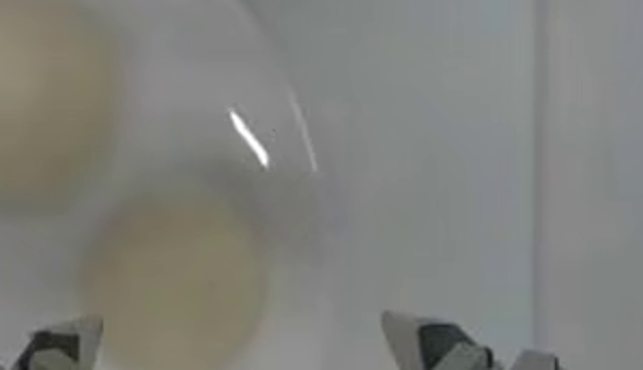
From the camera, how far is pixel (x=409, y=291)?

14.9 in

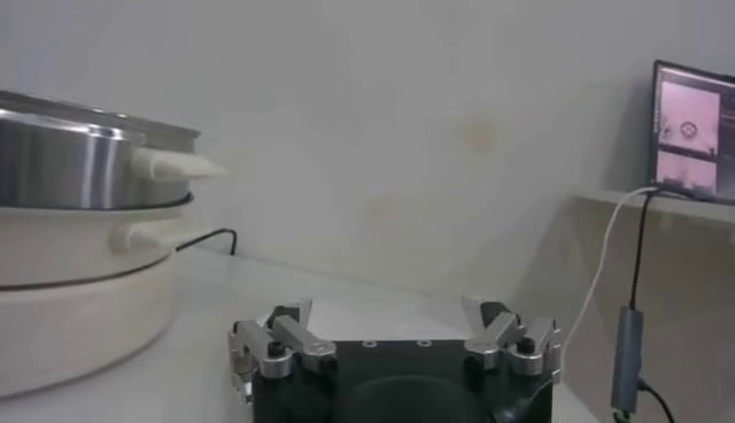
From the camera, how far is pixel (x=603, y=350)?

28.7 in

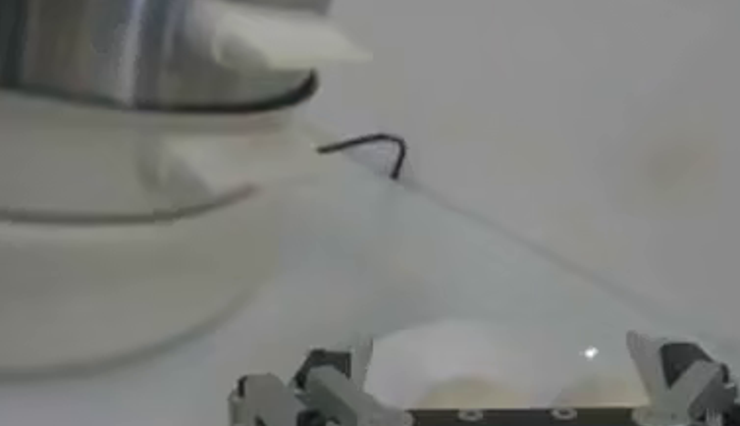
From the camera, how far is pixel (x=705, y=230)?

20.7 in

